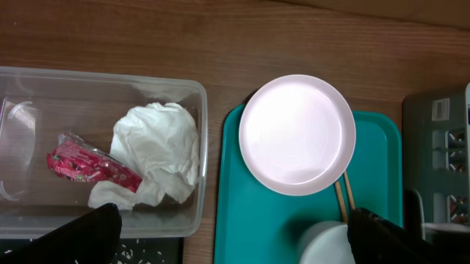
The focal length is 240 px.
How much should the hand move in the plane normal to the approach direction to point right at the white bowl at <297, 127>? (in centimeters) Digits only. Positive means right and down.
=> 10.1, 9.2
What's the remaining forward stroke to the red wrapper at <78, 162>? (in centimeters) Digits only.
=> 20.4
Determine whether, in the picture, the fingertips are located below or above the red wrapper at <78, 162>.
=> Below
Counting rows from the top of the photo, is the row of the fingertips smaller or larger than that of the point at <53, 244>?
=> Smaller
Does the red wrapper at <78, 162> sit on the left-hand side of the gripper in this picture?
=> Yes
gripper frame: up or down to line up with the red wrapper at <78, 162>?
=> down
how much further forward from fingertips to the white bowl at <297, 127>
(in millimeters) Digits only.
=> 283
